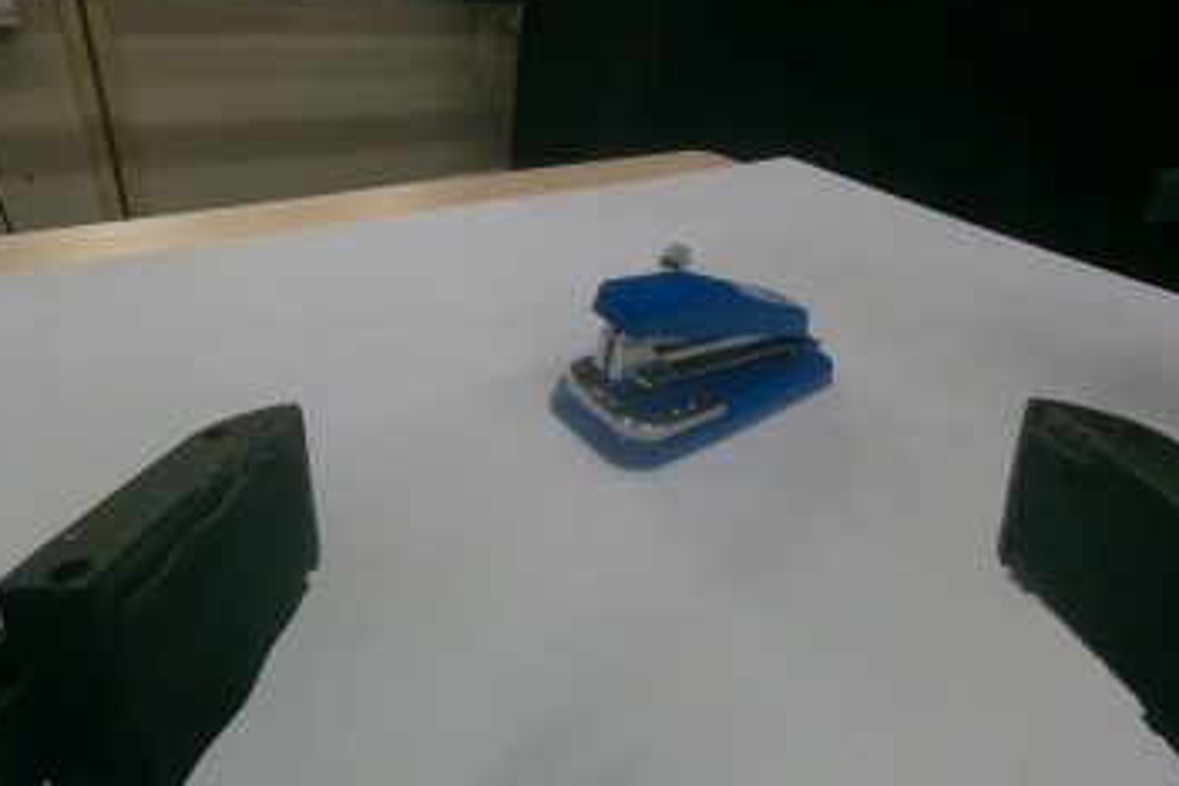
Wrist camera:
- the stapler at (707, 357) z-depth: 29.7 centimetres
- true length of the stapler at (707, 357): 11.1 centimetres
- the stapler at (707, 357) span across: 7.0 centimetres
